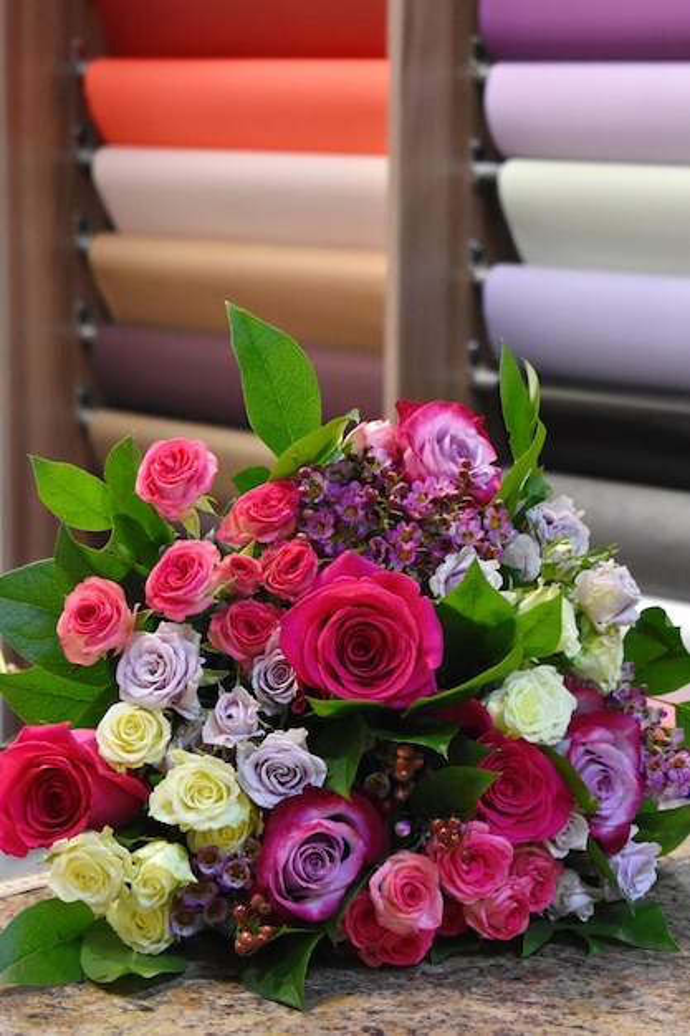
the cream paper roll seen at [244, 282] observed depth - 4.14m.
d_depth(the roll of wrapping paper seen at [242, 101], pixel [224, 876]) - 1.72m.
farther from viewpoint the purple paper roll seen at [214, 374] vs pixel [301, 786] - The purple paper roll seen at [214, 374].
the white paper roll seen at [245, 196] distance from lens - 4.12m.
